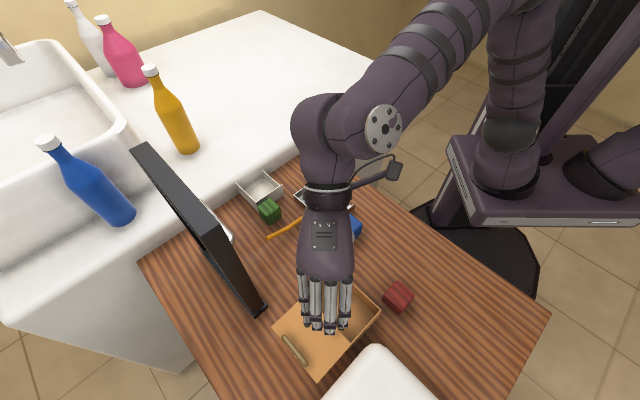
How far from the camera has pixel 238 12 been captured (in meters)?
1.516

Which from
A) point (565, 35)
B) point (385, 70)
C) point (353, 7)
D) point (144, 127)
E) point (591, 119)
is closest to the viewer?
point (385, 70)

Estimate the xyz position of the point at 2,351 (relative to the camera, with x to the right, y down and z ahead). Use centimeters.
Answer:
(-143.7, 68.6, 129.4)

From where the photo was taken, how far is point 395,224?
0.751 meters

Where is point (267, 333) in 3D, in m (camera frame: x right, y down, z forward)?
(-0.109, 0.278, 0.595)

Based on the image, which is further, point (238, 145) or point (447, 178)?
point (447, 178)

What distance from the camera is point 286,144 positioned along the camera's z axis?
86.2 cm

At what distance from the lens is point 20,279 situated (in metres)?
0.613

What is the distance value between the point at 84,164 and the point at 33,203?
0.480ft

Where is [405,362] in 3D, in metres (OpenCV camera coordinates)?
(0.167, 0.318, 0.559)

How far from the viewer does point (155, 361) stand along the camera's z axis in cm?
102.9

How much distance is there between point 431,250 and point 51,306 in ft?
2.815

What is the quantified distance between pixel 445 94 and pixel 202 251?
96.25 inches

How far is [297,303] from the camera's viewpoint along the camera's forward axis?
0.581 meters

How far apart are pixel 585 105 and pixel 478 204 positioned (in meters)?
0.334

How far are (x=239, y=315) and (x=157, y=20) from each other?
53.96 inches

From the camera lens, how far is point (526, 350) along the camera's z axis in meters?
0.568

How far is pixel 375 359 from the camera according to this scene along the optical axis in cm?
50.3

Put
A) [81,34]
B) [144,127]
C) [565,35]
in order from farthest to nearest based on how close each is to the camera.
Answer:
[81,34]
[144,127]
[565,35]

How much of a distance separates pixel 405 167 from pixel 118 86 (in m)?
1.605

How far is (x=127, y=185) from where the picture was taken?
71.1 cm

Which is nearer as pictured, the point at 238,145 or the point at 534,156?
the point at 534,156

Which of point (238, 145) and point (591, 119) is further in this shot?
point (591, 119)
